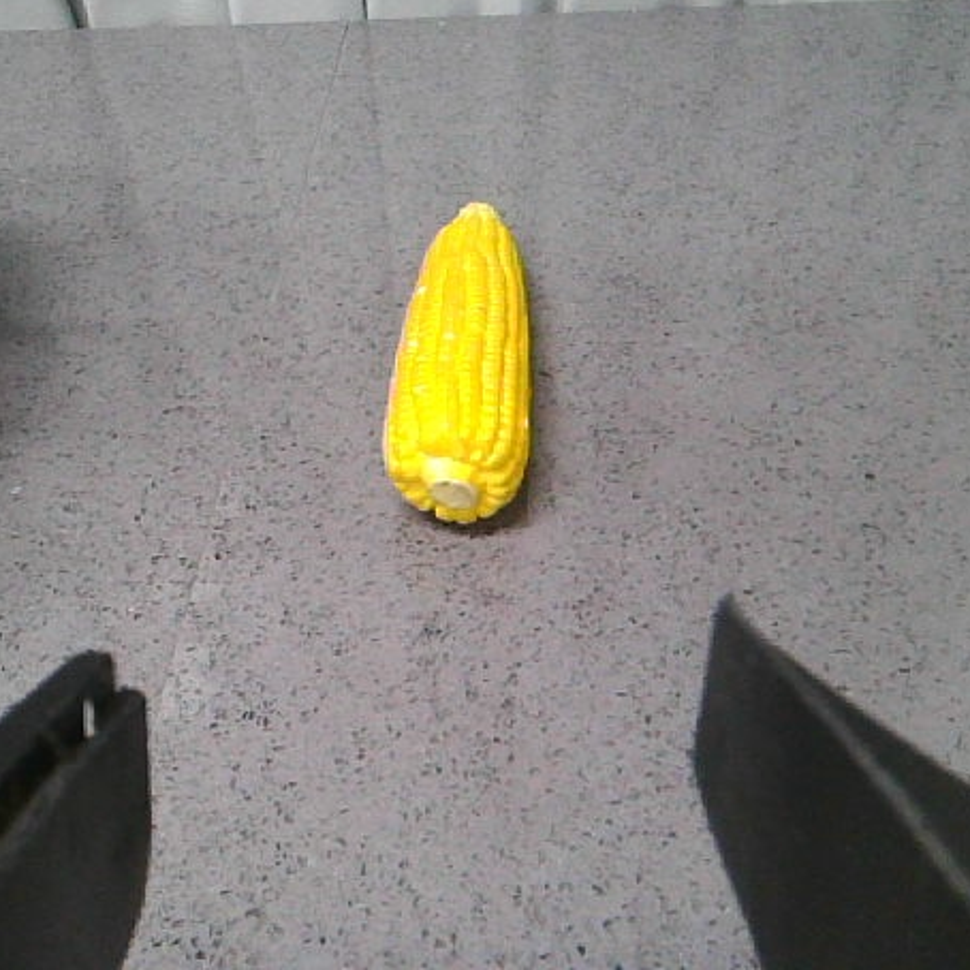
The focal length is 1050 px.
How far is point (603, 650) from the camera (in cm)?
33.5
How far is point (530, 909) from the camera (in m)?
0.280
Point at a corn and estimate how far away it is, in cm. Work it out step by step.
Location: (462, 360)
Opposite edges: (394, 364), (530, 364)
Size in pixels = 530 - 394 = 136 px
Actual size ~ 5.1 cm
Depth = focal length * actual size / size in pixels = 1050 * 5.1 / 136 = 39.4 cm
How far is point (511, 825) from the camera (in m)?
0.296
